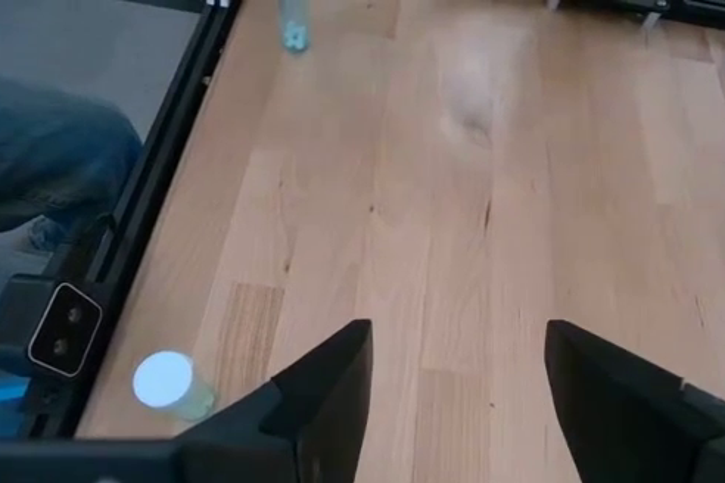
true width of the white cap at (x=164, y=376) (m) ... 0.027
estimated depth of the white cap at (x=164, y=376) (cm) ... 22.9
